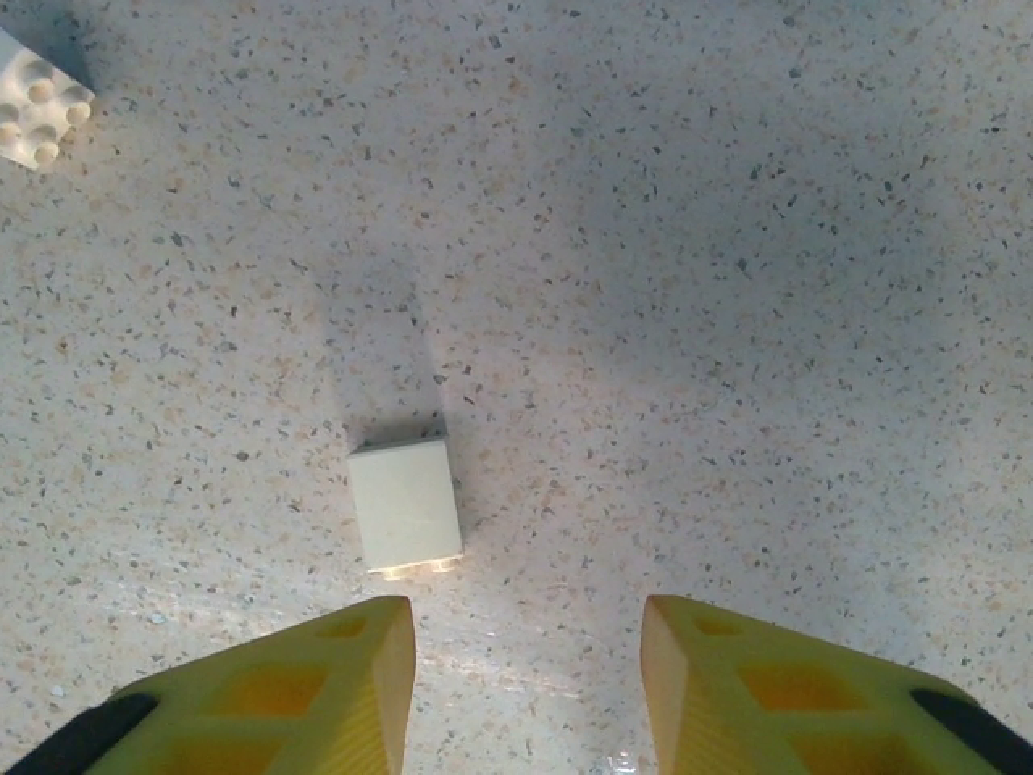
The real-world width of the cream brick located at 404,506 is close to 31 millimetres.
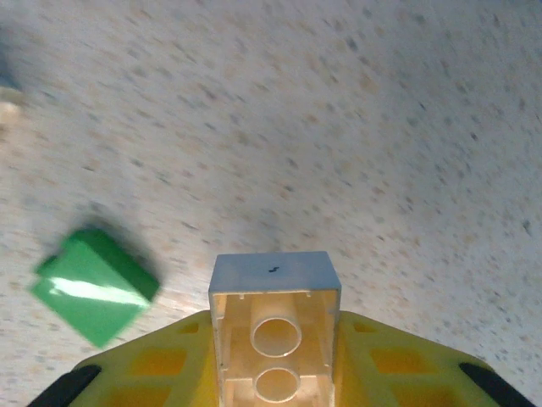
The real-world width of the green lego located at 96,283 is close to 39 millimetres.
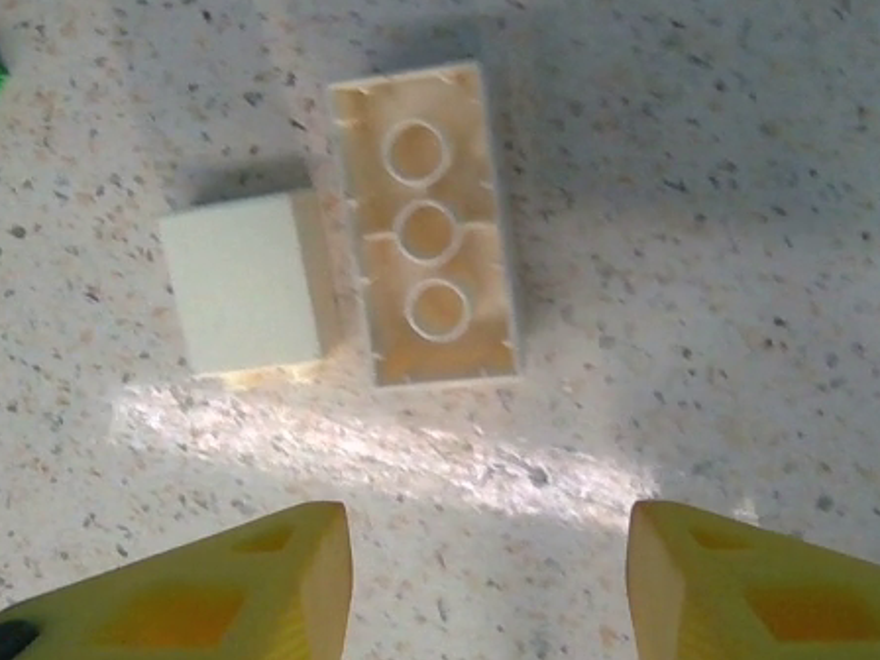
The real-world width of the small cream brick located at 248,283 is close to 35 millimetres.
